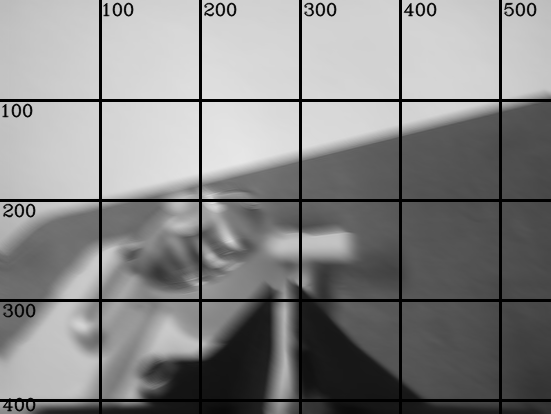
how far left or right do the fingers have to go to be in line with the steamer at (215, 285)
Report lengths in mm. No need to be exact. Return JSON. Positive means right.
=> {"right_mm": -64}
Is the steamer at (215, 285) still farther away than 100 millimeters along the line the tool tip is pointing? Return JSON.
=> {"answer": true}
